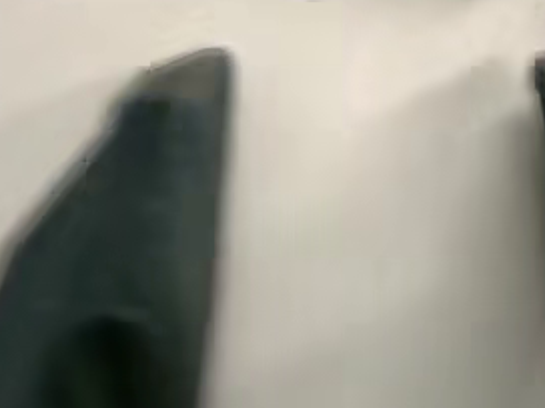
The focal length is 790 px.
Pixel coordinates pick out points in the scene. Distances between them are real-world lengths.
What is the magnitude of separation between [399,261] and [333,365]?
16 mm

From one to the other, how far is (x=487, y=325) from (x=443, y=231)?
1.3 cm

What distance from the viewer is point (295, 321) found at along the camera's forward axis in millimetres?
98

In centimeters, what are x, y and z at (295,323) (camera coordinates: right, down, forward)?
(0.3, 1.4, 9.8)

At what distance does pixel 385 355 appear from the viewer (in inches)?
3.80

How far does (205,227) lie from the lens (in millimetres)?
93

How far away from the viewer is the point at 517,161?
105 millimetres

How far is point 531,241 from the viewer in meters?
0.100

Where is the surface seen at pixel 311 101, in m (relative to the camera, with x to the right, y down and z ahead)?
(0.005, -0.015, 0.109)

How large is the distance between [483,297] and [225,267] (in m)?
0.033

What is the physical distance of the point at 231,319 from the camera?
9.8cm

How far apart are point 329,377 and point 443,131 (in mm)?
37

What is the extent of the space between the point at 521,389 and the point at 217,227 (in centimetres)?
4.1

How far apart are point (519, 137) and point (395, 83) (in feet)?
0.062

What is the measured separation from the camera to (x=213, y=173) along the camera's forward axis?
0.097m

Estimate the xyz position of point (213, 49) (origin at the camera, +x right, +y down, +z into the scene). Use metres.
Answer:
(-0.008, -0.022, 0.110)

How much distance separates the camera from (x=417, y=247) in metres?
0.102

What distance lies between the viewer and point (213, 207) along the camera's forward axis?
0.318 feet
